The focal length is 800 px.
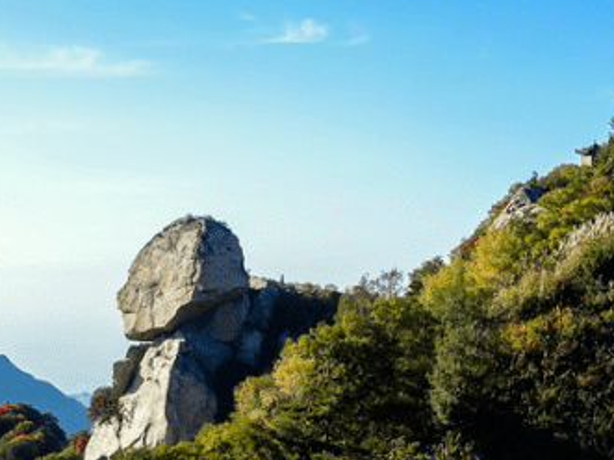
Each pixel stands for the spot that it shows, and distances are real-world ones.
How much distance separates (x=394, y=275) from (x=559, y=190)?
15222 mm

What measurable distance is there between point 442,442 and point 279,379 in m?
7.83

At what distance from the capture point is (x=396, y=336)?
22.9m

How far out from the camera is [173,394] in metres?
47.0

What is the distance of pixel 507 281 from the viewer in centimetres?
2834

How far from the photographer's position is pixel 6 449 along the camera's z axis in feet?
204

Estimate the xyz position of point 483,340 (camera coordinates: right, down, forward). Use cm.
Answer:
(498, 312, 2204)

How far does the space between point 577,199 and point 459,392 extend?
44.5ft

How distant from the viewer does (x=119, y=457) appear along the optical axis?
24.9 m

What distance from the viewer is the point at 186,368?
157 ft

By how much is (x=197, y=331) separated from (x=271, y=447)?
27541 millimetres

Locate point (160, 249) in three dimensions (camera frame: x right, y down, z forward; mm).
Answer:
(-7916, 1145, 52659)

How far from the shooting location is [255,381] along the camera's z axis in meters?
36.7

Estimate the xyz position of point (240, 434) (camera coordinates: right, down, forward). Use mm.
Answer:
(-1537, 5747, 24078)

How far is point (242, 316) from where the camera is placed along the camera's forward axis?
50.6 metres

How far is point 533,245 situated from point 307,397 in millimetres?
11779

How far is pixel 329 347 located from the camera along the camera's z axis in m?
22.2
